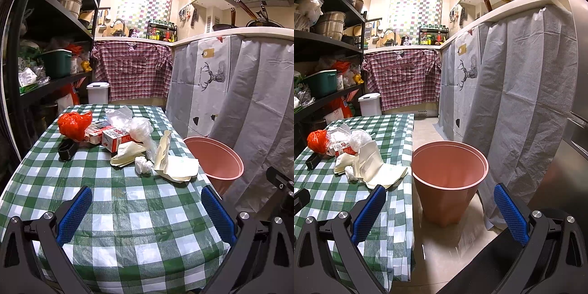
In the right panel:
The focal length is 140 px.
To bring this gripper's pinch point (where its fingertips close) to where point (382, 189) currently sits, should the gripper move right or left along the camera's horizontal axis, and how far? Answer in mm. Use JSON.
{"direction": "left", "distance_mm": 48}

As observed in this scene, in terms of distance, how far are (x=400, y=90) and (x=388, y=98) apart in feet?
0.505

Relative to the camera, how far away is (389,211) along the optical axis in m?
0.222

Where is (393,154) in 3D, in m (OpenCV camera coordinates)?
(-0.137, 0.020, 0.382)

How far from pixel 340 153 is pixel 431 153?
326mm

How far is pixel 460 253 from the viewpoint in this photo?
40.2 cm

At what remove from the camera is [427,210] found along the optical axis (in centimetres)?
44.3

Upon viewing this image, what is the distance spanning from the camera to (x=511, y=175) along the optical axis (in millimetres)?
376

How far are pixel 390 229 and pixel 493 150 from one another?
445mm

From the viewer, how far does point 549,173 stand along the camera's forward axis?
0.886 ft

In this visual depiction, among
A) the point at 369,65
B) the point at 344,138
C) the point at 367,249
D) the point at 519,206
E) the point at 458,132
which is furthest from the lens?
the point at 369,65

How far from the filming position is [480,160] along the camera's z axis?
0.462m

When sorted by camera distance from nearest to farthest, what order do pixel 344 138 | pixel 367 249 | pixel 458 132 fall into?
pixel 367 249 < pixel 344 138 < pixel 458 132

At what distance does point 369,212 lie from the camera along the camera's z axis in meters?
0.078

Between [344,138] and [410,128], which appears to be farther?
[410,128]

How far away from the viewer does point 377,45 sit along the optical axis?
4.568ft

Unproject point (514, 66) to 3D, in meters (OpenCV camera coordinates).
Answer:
(0.228, -0.252, 0.336)

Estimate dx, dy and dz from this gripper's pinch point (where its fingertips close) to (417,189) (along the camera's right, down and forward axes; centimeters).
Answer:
(-6.8, 8.8, 26.7)

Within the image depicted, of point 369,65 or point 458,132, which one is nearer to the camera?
point 458,132

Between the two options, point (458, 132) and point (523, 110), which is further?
point (458, 132)

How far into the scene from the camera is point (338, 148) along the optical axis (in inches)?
12.06

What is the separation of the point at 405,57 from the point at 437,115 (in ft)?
2.513

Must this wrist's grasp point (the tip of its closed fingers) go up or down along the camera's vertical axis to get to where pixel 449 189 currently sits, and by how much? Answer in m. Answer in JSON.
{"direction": "down", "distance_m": 0.064}

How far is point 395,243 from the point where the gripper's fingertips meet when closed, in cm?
13.6

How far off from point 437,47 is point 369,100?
87.0 centimetres

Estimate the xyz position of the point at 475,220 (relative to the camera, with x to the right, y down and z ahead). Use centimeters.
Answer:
(15.1, 31.9, 52.8)

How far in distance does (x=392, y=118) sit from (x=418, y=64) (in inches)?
35.50
